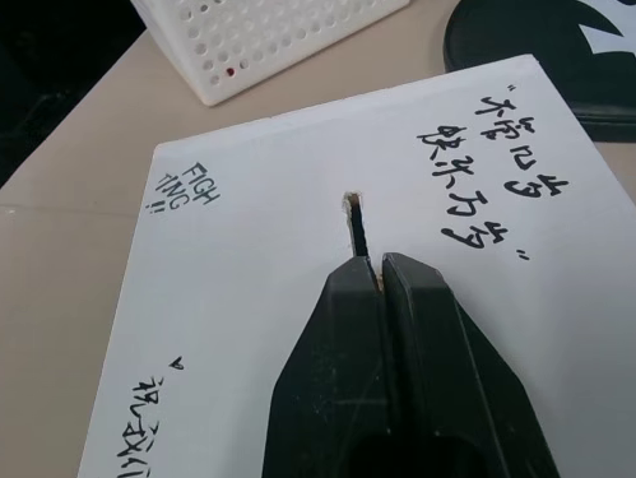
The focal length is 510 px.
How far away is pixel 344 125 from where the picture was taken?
0.465 feet

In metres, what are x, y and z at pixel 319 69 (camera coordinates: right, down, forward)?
(0.001, -0.149, 0.442)

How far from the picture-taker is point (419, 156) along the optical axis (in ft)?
0.423

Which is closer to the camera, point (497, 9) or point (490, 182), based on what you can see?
point (490, 182)

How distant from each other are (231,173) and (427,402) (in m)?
0.101

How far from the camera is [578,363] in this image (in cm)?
9.0

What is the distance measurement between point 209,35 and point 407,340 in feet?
1.343

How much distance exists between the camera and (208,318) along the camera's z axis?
0.113 m

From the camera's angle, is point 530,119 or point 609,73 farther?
point 609,73

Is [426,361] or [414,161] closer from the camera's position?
[426,361]

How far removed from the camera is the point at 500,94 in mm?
144

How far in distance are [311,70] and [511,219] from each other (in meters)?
0.368

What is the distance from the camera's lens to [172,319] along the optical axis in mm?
115

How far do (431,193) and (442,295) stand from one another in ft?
0.179

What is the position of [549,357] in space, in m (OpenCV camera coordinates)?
(0.044, 0.023, 0.094)

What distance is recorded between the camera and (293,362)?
6.8cm

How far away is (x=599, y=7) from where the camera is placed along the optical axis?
363 millimetres

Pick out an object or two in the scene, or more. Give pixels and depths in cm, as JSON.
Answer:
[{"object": "white box", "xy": [242, 319], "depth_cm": 11.1}]
